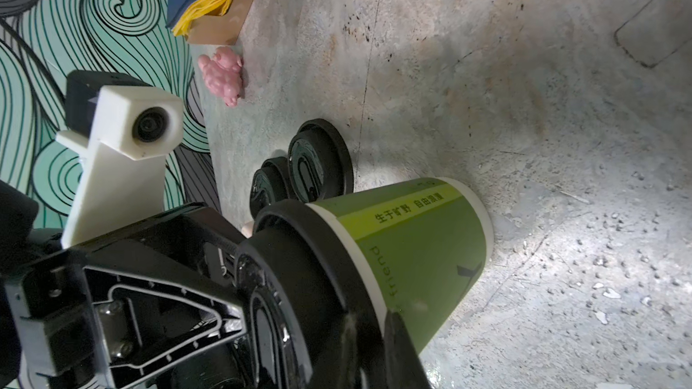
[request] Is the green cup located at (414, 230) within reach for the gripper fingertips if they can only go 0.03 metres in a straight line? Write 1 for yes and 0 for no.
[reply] 0
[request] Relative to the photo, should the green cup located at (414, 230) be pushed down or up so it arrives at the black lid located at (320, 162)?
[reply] up
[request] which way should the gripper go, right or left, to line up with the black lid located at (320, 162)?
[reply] left
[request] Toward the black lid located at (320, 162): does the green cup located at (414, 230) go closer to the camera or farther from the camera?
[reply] farther
